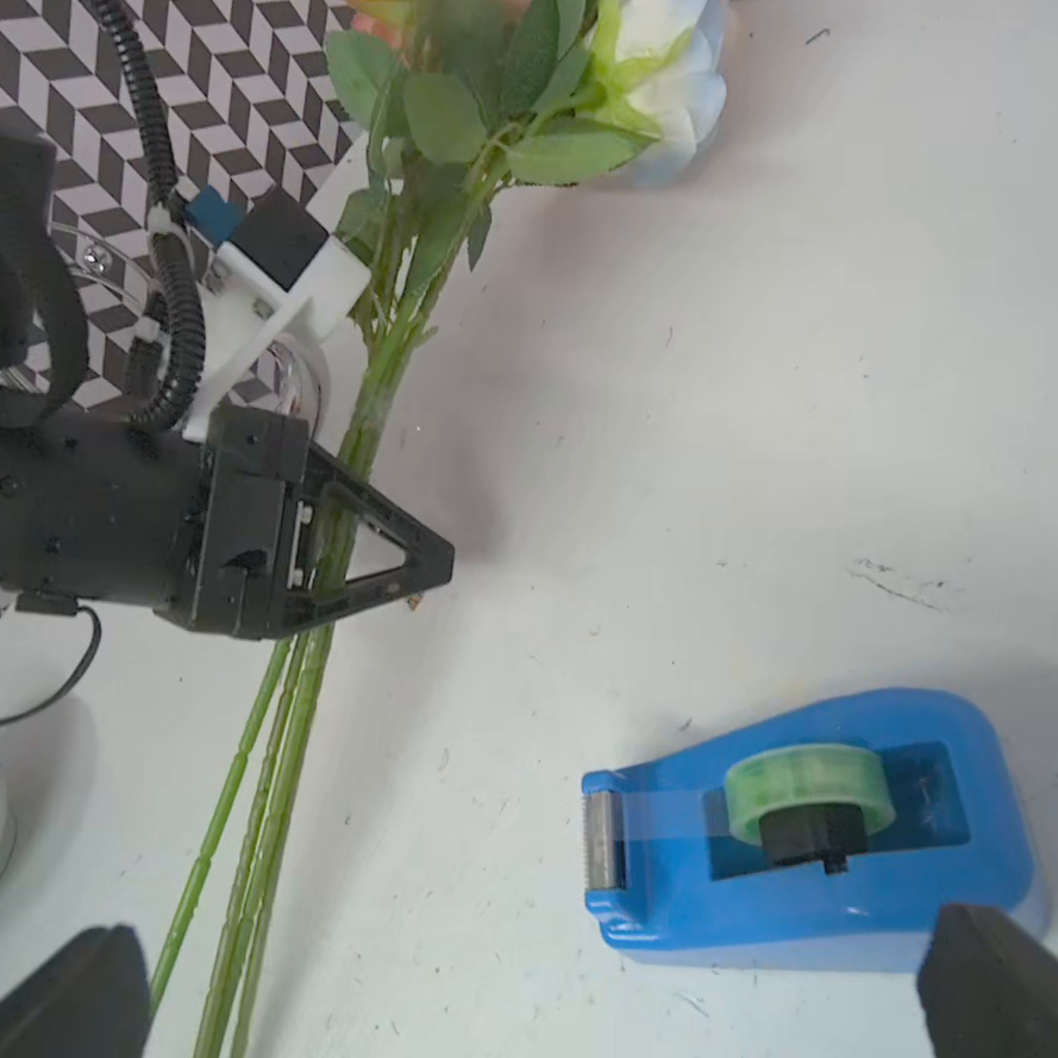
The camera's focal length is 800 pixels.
From the viewpoint of this photo, the green roll is 0.201 m away.
Lengthwise, the blue plastic tape dispenser comes in at around 0.110 m.
Straight-line distance, the green roll @ column 825, row 772 to the blue plastic tape dispenser @ column 786, row 847: 0.020 m.
The blue plastic tape dispenser lies at roughly 0.201 m from the camera.
